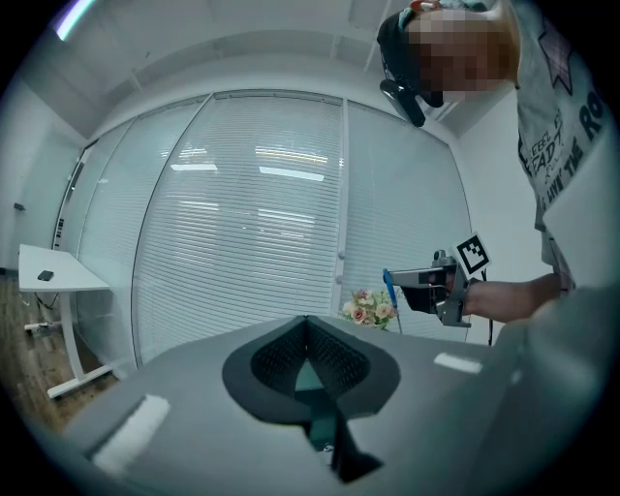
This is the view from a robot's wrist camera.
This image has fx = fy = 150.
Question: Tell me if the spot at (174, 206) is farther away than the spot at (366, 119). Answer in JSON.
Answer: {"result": false}

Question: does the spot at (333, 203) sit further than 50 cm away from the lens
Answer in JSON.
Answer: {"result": true}

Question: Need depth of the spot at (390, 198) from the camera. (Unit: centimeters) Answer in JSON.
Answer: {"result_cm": 73.2}

